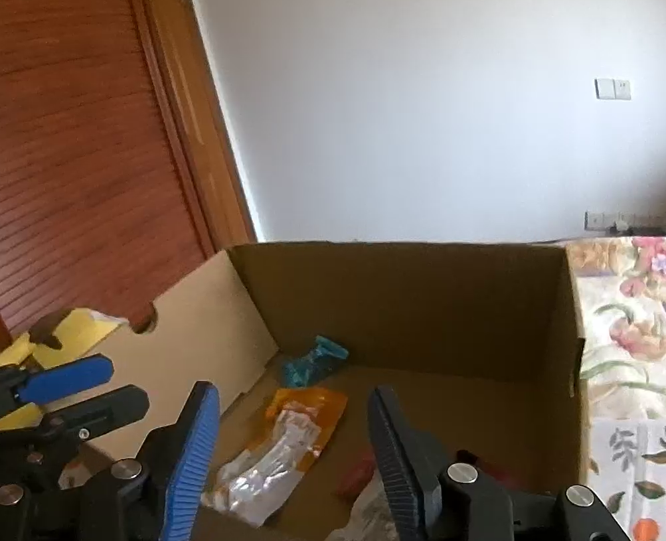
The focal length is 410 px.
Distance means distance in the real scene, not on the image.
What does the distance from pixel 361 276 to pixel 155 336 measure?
0.175 m

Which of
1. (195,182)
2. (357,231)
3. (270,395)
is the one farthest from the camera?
(357,231)

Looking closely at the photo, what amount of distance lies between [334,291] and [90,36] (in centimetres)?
97.6

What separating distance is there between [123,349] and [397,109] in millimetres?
1765

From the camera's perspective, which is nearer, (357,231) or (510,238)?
(510,238)

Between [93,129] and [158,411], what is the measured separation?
0.841 meters

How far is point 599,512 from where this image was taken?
0.186ft

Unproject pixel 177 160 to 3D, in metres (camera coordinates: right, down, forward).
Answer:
(-0.445, -0.325, 1.095)

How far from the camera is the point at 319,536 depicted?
0.221 meters

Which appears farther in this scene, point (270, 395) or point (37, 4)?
point (37, 4)

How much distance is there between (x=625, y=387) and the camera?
564mm

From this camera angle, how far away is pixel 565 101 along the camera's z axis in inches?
57.32

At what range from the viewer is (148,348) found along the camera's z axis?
29.7 centimetres

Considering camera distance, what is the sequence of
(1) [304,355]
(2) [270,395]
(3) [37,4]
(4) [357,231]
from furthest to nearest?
(4) [357,231] > (3) [37,4] > (1) [304,355] > (2) [270,395]

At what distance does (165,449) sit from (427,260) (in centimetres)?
25.2

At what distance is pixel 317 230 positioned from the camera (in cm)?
225.3

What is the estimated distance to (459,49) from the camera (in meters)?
1.537

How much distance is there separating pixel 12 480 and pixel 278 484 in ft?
0.646

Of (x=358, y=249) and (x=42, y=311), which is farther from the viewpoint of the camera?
(x=42, y=311)

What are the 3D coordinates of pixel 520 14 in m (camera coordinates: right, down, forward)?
(0.820, -1.081, 1.354)

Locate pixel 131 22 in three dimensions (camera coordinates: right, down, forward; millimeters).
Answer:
(-549, -718, 901)

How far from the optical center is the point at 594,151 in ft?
4.901

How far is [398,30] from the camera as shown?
5.223 feet
